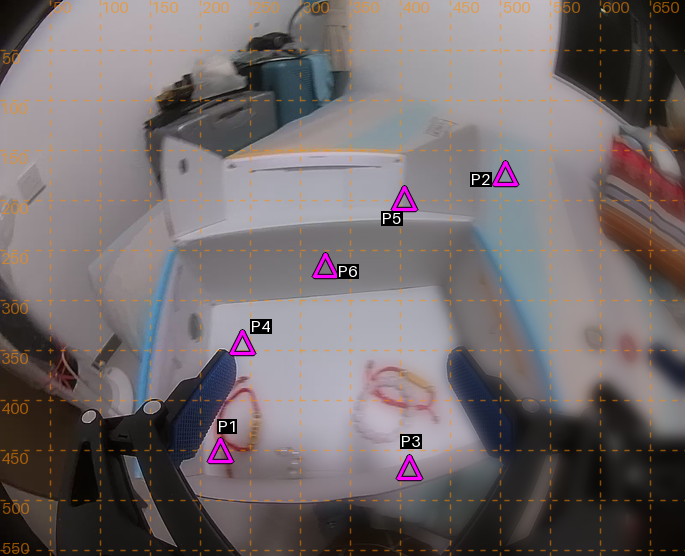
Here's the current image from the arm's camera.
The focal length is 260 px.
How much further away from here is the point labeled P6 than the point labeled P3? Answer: Roughly 10.9cm.
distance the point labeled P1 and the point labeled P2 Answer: Roughly 97.1cm.
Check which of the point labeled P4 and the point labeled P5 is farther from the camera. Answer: The point labeled P5.
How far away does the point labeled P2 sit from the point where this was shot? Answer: Roughly 68.5cm.
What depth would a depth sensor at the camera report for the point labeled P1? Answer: Roughly 21.9cm.
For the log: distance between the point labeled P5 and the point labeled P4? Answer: Roughly 38.4cm.
